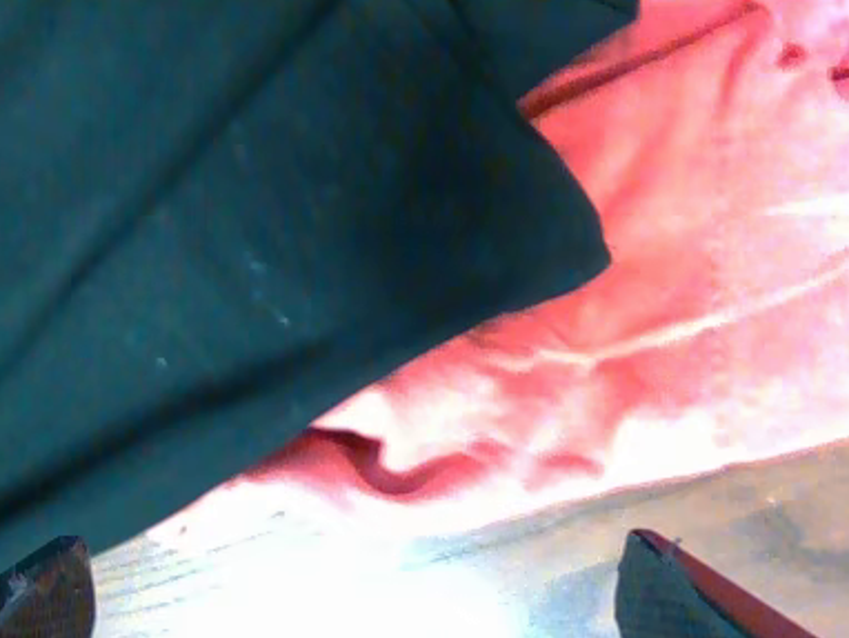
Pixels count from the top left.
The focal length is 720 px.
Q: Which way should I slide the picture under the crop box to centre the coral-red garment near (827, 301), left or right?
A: Left.
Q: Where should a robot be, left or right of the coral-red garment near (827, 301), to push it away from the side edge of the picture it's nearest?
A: Right.
